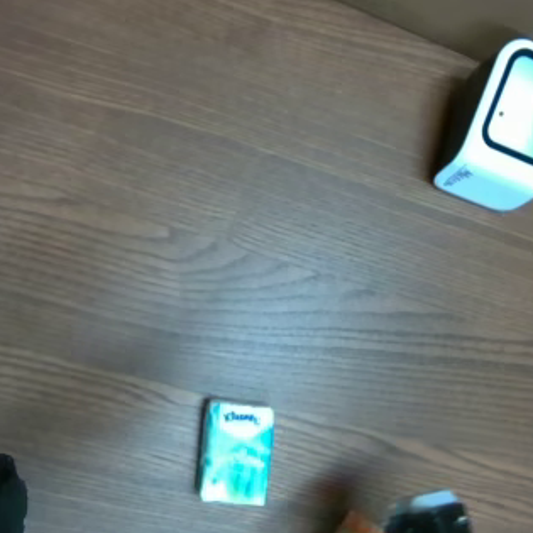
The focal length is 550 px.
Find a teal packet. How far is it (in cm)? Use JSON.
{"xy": [237, 442], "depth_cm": 41.8}
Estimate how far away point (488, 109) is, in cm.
45.4
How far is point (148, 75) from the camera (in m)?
0.457
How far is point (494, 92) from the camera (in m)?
0.452
